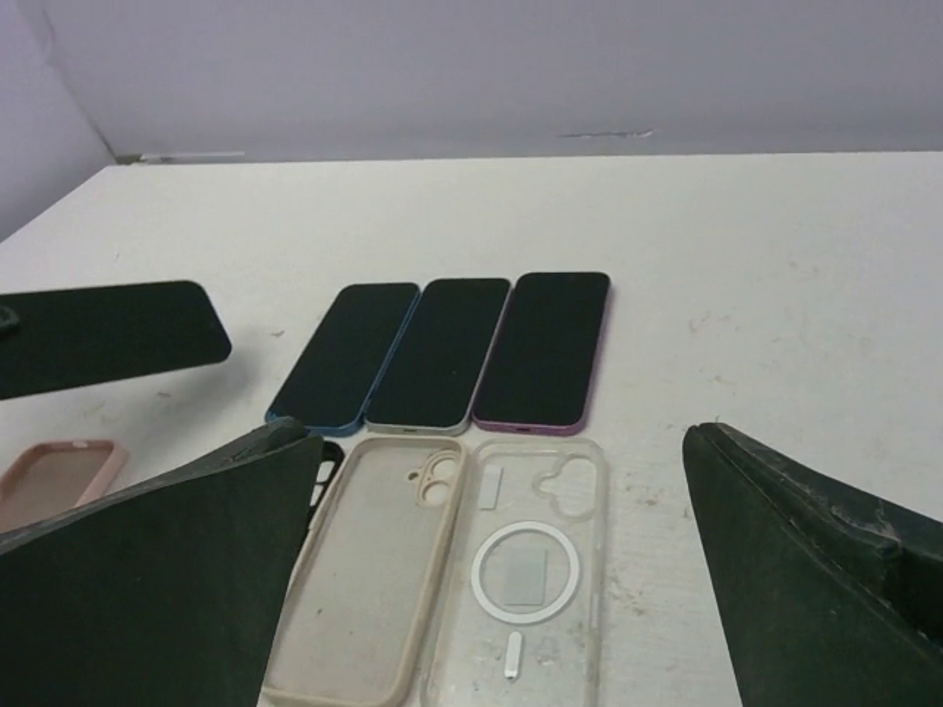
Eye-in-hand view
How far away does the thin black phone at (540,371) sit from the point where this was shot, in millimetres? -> 411 millimetres
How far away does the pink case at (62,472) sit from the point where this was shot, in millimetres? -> 428 millimetres
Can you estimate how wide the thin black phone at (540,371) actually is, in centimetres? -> 7 centimetres
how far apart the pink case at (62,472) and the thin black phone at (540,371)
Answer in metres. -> 0.33 metres
